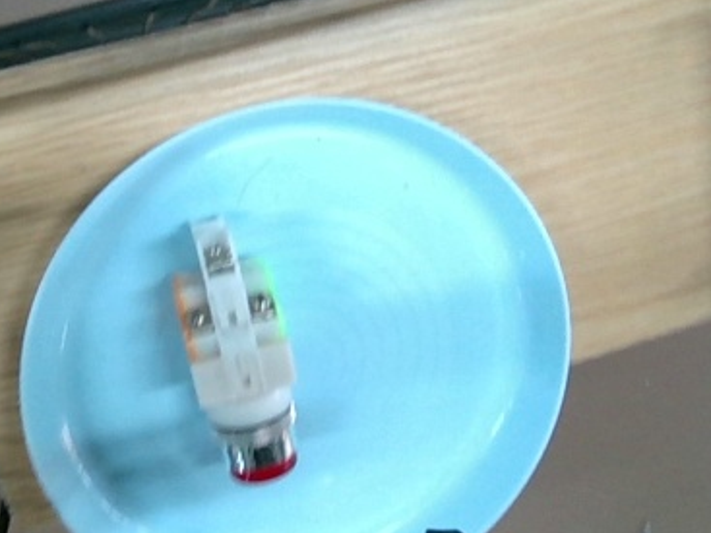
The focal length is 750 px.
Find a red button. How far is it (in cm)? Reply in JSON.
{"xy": [239, 355], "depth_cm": 22.0}
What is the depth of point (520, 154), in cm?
26.1
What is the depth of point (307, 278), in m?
0.255
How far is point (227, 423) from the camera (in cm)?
23.1
